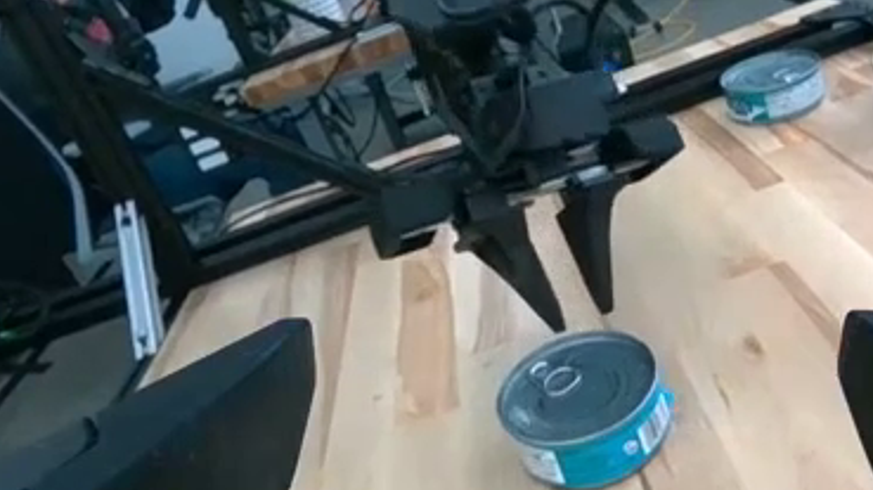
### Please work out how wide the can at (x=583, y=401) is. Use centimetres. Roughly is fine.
8

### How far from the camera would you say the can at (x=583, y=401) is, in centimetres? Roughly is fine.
39

